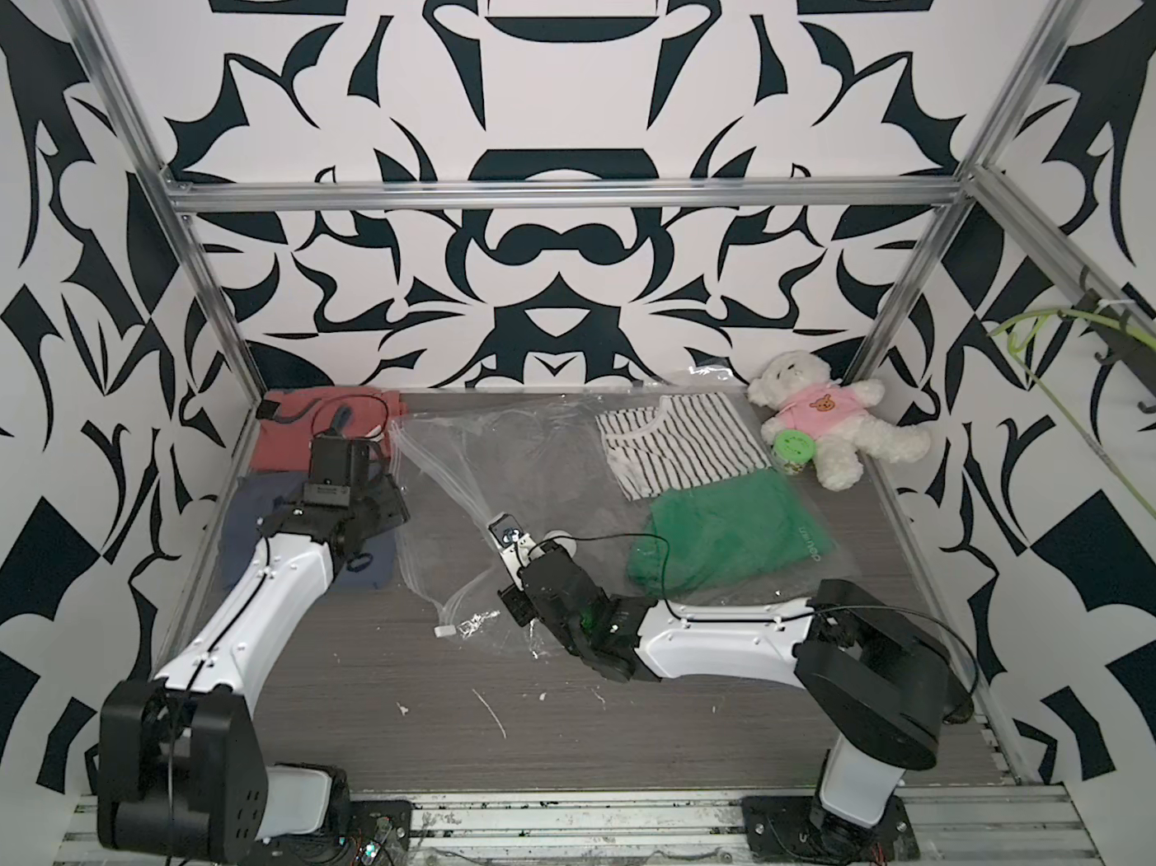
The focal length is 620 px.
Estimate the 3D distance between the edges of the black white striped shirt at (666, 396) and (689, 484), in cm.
19.5
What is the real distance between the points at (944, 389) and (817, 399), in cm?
18.7
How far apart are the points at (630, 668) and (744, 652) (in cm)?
14.6
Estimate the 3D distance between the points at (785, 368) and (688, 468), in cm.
26.3
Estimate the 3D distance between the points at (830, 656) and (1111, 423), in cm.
56.2
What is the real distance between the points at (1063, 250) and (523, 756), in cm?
92.5
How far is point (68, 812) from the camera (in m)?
0.77
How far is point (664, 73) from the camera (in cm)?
82.3
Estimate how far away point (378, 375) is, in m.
1.24
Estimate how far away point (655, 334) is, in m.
1.16
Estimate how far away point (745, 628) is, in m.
0.54
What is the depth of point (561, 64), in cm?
81.6
